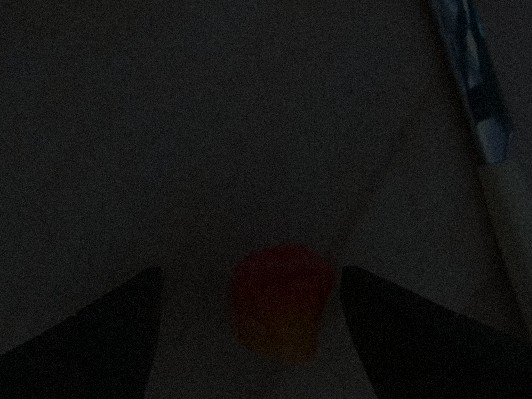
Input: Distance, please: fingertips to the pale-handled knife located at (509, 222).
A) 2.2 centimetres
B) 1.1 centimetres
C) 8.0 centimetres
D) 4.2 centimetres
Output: C) 8.0 centimetres
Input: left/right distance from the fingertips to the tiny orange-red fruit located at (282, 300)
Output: Right by 0.6 centimetres.
